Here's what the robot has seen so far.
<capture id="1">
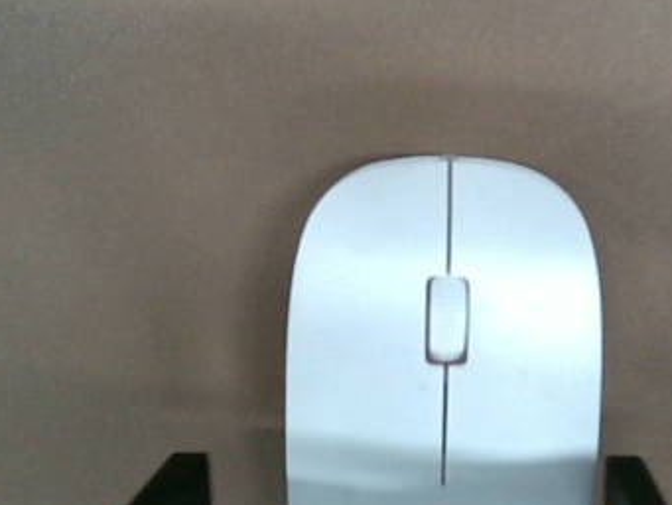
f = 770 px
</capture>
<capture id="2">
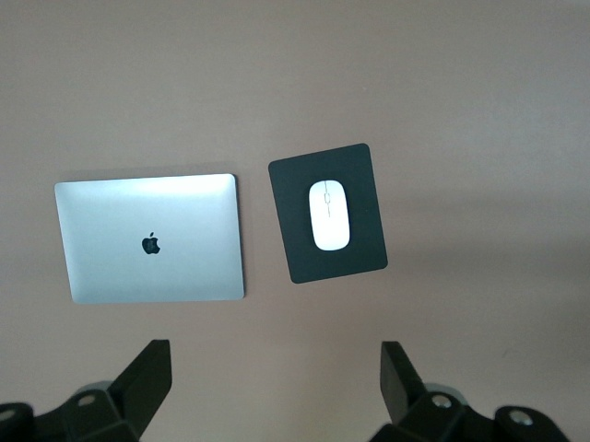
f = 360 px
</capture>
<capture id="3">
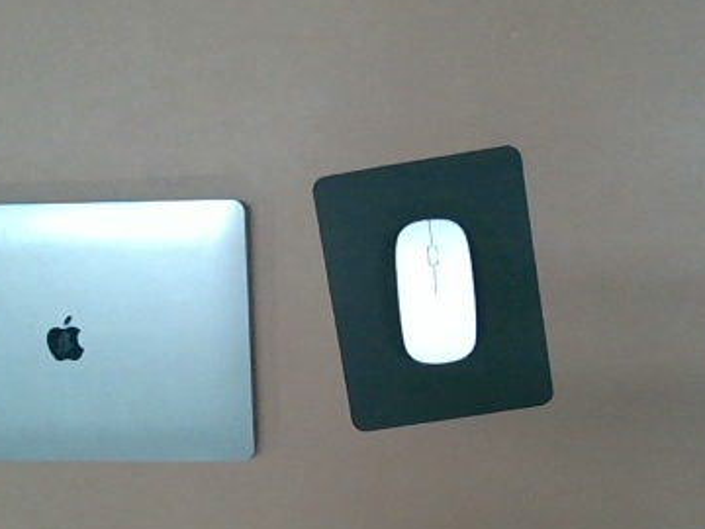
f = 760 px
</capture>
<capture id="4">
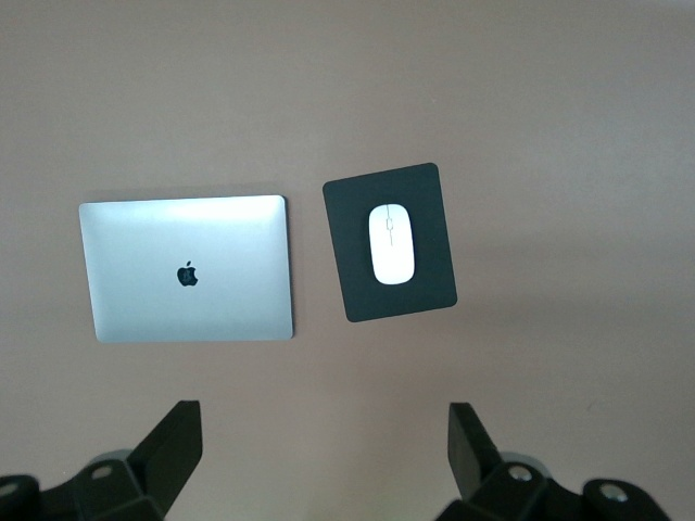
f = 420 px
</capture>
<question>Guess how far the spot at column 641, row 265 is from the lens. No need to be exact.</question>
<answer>597 millimetres</answer>
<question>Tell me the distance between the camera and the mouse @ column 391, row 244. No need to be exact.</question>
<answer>581 millimetres</answer>
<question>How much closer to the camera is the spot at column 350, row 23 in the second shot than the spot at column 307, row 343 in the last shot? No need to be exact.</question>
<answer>94 millimetres</answer>
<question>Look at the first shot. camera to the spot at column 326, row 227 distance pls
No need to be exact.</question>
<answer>134 millimetres</answer>
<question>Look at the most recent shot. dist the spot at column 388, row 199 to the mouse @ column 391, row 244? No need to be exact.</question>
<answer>67 millimetres</answer>
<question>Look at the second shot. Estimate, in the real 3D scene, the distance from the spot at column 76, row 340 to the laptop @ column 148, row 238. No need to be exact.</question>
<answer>244 millimetres</answer>
